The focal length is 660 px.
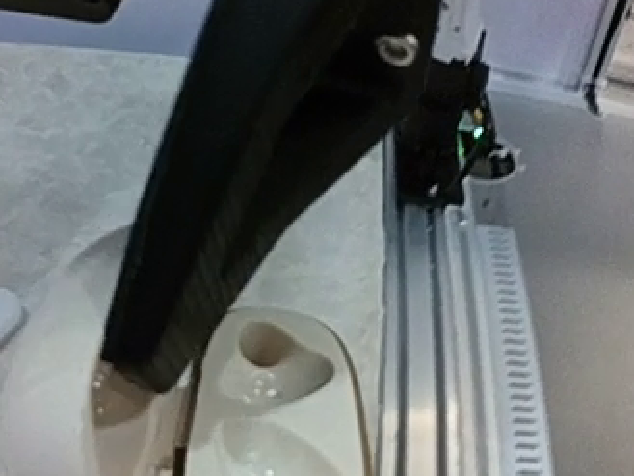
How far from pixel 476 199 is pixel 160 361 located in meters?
0.623

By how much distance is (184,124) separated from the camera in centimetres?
6.2

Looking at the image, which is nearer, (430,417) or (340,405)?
(340,405)

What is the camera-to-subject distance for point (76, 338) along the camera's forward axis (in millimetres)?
63

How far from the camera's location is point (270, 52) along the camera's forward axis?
2.46 inches

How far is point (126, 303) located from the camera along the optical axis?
62mm

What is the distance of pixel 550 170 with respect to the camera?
0.713m

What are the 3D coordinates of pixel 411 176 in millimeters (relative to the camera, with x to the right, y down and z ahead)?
(95, -61, 654)

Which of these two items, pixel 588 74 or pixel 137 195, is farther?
pixel 588 74

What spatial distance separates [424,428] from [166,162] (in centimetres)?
43.1

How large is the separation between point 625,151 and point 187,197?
81.5 cm

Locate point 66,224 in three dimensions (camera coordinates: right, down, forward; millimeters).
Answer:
(-226, -11, 565)

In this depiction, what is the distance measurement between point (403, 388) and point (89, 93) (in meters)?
0.503

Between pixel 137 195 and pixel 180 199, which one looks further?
pixel 137 195

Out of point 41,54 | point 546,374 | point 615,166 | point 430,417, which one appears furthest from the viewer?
point 41,54

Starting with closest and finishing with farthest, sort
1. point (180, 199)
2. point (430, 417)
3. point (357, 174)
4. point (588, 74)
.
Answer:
point (180, 199) < point (430, 417) < point (357, 174) < point (588, 74)

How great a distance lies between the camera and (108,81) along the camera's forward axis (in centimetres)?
75.3

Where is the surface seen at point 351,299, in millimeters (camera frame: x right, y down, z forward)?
(29, 51, 542)

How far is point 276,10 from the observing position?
0.205ft

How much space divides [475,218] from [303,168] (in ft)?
1.862

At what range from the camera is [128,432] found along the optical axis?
0.068 metres

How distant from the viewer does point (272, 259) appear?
1.855 feet

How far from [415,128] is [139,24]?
416mm
